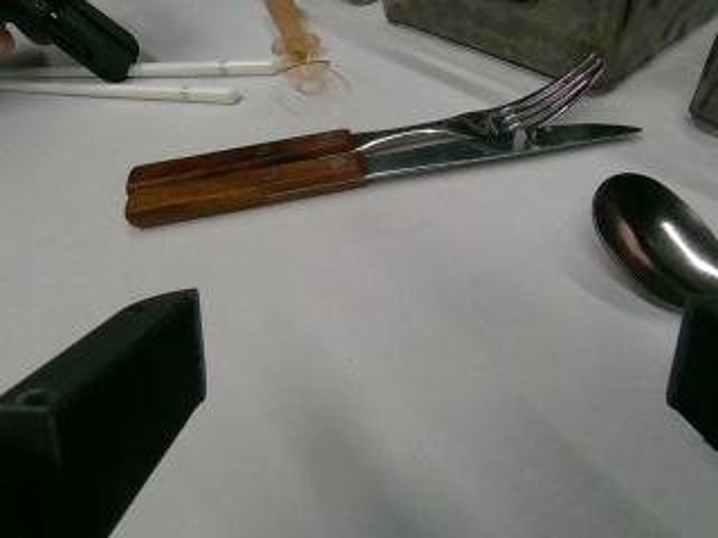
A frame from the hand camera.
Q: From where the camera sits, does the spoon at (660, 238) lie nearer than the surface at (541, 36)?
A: yes
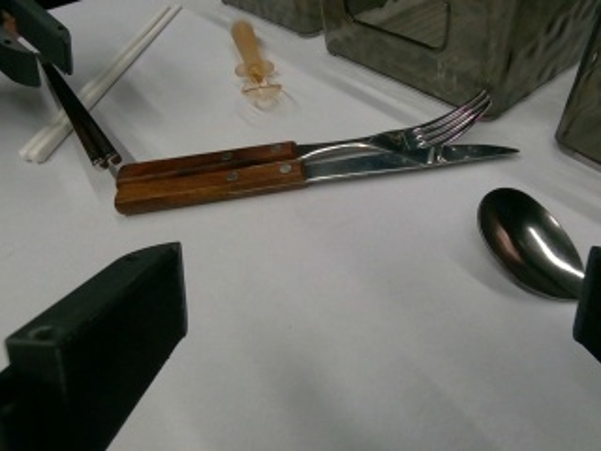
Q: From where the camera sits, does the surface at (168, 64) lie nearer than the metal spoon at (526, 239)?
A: no
